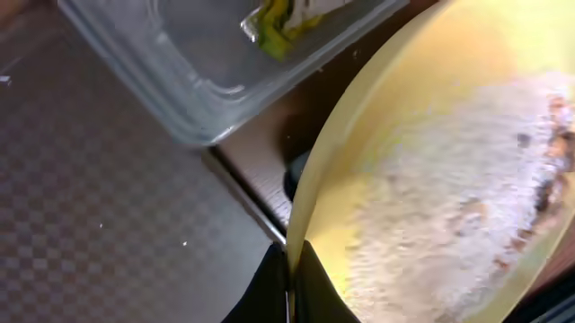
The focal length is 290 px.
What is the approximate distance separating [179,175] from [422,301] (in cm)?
21.7

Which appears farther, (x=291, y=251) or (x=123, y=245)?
(x=123, y=245)

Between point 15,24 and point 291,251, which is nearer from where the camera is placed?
point 291,251

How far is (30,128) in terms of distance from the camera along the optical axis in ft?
0.827

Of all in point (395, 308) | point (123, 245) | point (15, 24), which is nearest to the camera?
point (395, 308)

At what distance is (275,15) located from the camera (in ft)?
0.745

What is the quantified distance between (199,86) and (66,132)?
0.412 feet

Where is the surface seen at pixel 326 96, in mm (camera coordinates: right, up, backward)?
(38, 58, -265)

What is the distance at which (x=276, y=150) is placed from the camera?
27.3 cm

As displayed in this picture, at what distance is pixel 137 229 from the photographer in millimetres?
281

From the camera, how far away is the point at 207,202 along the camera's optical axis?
280mm

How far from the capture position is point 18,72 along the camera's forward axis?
24.0 cm

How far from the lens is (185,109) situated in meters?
0.257

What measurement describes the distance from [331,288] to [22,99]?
1.006 feet

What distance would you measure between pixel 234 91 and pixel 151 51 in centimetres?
7.6

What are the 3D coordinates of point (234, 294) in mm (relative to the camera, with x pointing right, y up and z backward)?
(-53, -143, -308)

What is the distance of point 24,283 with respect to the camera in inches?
11.23
